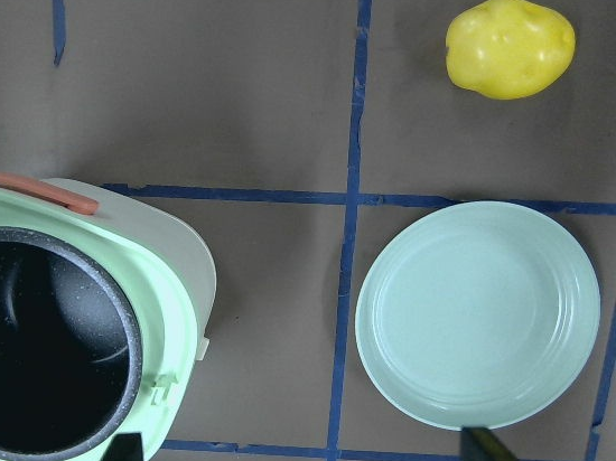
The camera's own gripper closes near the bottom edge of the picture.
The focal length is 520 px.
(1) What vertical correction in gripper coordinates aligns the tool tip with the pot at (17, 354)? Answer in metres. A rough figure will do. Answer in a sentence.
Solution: The gripper's vertical error to the pot at (17, 354), expressed in its own frame, is 0.04 meters down.
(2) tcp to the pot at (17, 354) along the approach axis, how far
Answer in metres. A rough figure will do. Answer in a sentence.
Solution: Along the tool axis, the pot at (17, 354) sits beyond the tool tip by 0.21 meters.
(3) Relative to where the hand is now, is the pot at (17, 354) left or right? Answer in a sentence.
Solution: Aligning the TCP with the pot at (17, 354) requires a shift to the left.
